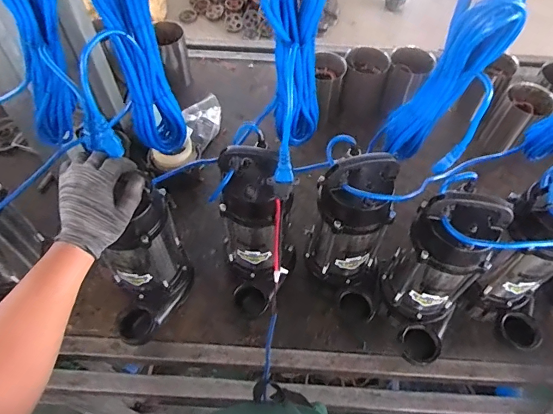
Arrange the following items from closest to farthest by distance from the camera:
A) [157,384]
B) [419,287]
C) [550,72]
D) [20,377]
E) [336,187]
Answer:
[20,377] → [336,187] → [419,287] → [157,384] → [550,72]

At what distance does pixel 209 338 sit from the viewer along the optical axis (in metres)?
0.875

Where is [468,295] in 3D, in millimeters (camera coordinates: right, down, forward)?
(392, 182, 867)

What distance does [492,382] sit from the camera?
0.851 m

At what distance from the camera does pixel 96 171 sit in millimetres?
591

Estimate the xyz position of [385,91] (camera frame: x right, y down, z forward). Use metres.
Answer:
(0.307, -0.326, 1.193)

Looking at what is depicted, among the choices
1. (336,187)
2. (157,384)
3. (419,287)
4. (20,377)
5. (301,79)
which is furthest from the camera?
(157,384)

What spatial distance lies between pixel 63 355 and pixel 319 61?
3.091ft

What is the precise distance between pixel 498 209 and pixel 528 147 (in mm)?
230

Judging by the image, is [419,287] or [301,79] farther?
[419,287]

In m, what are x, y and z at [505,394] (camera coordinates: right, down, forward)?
(0.456, 0.374, 0.845)

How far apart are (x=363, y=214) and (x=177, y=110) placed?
1.125 feet

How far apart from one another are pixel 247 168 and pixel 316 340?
411 millimetres

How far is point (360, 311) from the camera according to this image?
895 millimetres

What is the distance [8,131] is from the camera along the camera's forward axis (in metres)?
1.159

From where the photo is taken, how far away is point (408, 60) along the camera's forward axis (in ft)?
3.760

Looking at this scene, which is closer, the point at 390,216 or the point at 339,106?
the point at 390,216

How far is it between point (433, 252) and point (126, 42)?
54.9 cm

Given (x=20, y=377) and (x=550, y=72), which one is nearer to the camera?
(x=20, y=377)

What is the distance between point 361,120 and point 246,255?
62.5 cm

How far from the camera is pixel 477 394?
84.5 centimetres

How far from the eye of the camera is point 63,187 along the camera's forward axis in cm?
60.0

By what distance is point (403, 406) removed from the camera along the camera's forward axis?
32.20 inches
